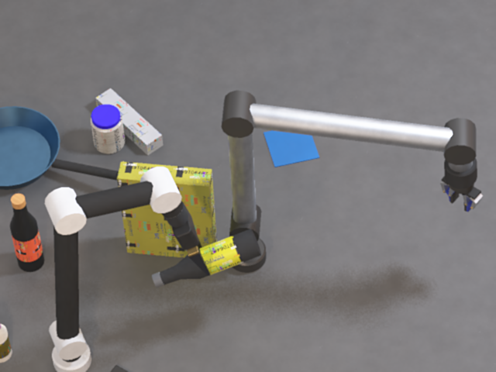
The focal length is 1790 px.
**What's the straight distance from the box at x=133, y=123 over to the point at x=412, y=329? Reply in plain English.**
They're about 84 centimeters apart.

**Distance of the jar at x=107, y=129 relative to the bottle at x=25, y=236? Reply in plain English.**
roughly 37 centimeters

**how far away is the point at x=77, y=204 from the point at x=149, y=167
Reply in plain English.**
They're about 41 centimeters apart.

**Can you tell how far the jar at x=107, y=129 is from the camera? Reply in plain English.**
Somewhere near 413 centimeters.

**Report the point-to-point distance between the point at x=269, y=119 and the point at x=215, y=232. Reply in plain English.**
Close to 48 centimeters.

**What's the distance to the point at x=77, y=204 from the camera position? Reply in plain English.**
That's 344 centimeters.

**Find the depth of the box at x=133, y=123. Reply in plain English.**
The box at x=133, y=123 sits about 421 centimeters away.

